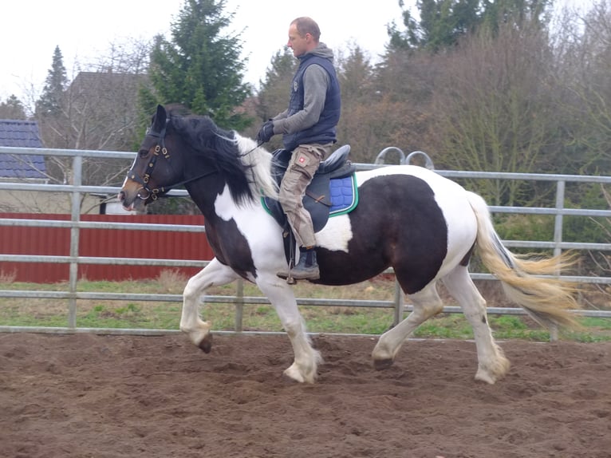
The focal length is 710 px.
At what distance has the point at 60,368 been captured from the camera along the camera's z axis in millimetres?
5445

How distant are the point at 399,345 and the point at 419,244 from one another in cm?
86

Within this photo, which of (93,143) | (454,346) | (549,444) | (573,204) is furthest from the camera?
(93,143)

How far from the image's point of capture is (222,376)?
17.4 feet

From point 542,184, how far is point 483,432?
11.9m

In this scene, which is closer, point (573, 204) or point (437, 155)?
point (573, 204)

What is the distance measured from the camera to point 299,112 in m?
5.12

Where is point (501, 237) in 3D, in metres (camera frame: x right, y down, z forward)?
(2.97, 0.13, 10.77)

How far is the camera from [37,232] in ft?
43.8

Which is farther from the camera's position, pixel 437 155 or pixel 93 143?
pixel 93 143

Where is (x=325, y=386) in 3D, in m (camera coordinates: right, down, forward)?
(0.15, 1.14, 5.15)

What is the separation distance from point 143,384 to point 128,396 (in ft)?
1.22

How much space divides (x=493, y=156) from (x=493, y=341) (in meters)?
11.6

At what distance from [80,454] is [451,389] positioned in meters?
2.68

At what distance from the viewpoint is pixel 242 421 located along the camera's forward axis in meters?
4.20

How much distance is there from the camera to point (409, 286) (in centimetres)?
528

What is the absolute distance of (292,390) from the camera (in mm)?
4996

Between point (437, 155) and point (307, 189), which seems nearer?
point (307, 189)

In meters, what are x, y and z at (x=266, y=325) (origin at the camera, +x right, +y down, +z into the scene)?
(-0.43, 1.04, 7.65)

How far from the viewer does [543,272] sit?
5668 millimetres

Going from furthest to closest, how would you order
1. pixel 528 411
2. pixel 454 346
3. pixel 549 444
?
1. pixel 454 346
2. pixel 528 411
3. pixel 549 444

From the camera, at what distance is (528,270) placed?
18.5 feet

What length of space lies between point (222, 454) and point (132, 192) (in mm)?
2325
